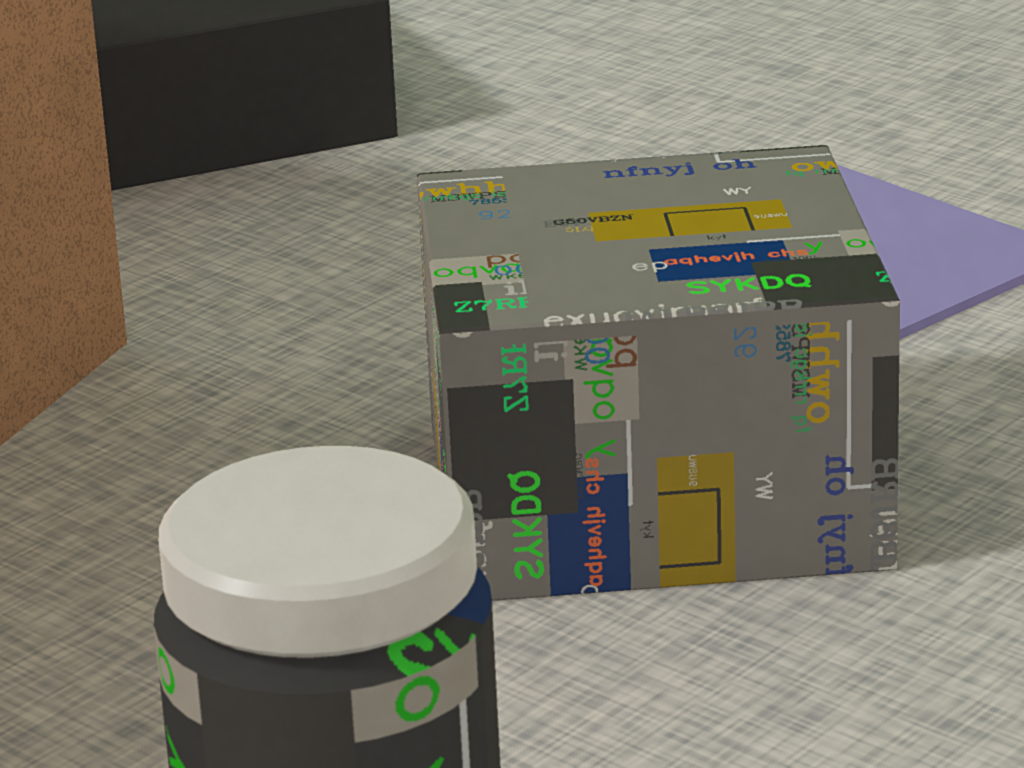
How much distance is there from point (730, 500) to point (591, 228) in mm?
79

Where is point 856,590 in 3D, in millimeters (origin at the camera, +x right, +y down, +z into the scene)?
(84, 50, 772)

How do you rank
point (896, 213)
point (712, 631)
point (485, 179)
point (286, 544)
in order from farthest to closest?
point (896, 213) → point (485, 179) → point (712, 631) → point (286, 544)

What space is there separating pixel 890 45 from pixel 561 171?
0.32m

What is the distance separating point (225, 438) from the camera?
861mm

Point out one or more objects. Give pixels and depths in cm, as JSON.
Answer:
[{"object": "jar", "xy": [325, 617], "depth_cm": 57.0}]

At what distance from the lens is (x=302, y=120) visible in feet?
3.42

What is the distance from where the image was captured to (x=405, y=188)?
3.338ft

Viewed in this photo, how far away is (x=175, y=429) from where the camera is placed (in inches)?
34.16

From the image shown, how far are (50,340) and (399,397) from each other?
3.87 inches

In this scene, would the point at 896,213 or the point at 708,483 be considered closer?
the point at 708,483

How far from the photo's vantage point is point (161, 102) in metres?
1.02

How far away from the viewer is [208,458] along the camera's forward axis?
85.1cm

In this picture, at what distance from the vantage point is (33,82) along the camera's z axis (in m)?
0.85

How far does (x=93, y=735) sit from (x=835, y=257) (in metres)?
0.21

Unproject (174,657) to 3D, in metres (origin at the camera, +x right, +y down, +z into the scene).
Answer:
(-0.063, 0.051, 0.587)

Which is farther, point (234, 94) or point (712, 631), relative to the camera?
point (234, 94)

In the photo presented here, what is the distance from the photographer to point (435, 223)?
800 millimetres
